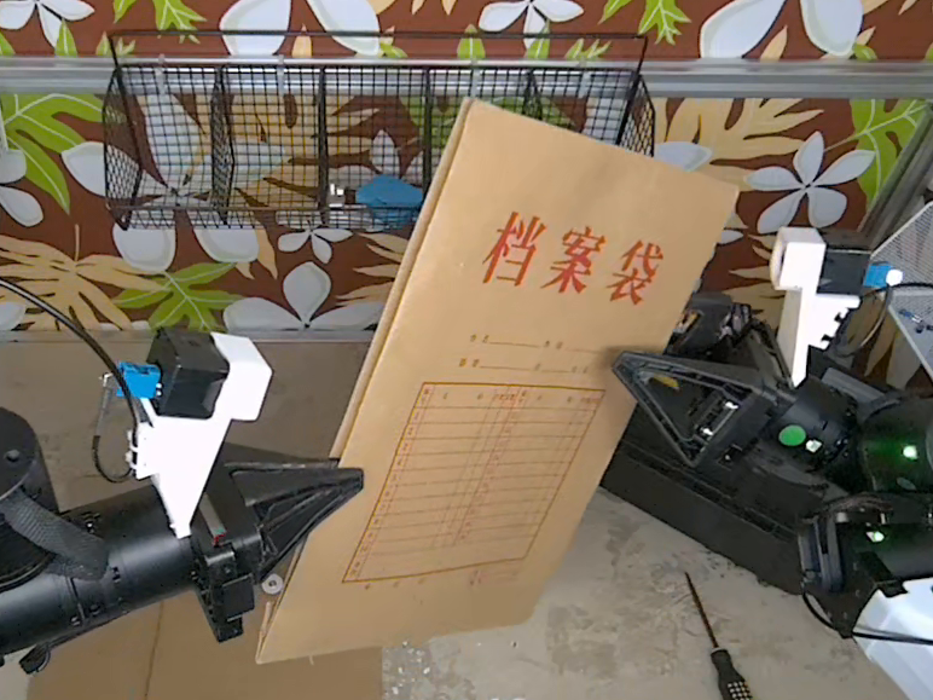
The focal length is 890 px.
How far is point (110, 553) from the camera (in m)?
0.410
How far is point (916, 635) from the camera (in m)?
0.508
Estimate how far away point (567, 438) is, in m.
0.579
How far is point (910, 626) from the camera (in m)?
0.514
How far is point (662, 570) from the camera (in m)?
1.006
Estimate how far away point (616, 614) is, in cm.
97.0
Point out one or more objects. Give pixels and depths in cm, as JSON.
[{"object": "black yellow toolbox", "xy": [739, 505], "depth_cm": 92.1}]
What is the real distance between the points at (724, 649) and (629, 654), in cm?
9.9
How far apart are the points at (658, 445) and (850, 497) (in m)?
0.144
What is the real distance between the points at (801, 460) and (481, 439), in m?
0.215
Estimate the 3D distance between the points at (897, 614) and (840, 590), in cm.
4.3
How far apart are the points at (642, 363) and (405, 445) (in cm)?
15.7
